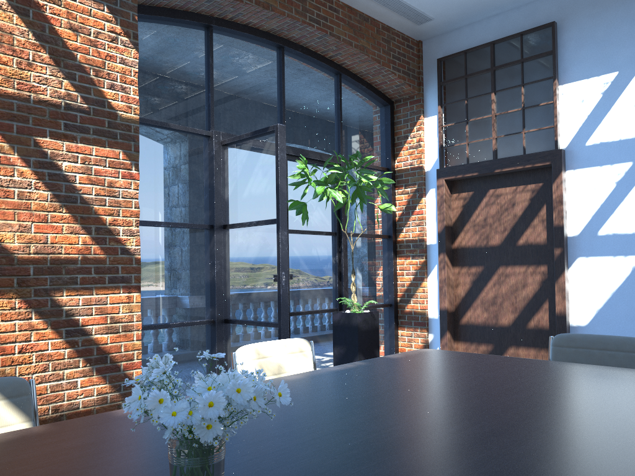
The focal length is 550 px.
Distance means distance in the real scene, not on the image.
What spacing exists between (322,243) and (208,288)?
154 centimetres

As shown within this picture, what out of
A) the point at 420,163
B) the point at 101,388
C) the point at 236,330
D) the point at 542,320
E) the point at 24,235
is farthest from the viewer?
the point at 420,163

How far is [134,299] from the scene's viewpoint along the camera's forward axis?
3817 millimetres

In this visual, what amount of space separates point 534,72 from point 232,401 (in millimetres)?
5510

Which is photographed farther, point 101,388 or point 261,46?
point 261,46

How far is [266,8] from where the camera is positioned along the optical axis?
481cm

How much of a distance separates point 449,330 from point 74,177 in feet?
14.0

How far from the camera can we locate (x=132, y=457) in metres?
1.42

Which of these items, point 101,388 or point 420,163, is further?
point 420,163

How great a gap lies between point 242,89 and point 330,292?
227 cm

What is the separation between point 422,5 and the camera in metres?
5.66

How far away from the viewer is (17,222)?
329cm

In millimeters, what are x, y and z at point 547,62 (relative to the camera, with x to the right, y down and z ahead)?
(2290, -1959, 5462)

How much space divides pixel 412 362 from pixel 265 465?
5.22ft

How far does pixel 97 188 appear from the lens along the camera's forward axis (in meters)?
3.65

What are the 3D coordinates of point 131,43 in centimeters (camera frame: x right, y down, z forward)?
(-130, -152, 385)

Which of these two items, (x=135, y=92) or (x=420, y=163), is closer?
(x=135, y=92)

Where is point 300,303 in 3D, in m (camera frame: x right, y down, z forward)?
(-0.17, 0.45, 5.63)

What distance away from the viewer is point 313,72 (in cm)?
586

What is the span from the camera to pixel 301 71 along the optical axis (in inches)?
226

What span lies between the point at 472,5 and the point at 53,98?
4.26 m

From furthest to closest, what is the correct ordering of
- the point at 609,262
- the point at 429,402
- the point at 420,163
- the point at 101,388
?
the point at 420,163
the point at 609,262
the point at 101,388
the point at 429,402

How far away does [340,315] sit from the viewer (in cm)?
533
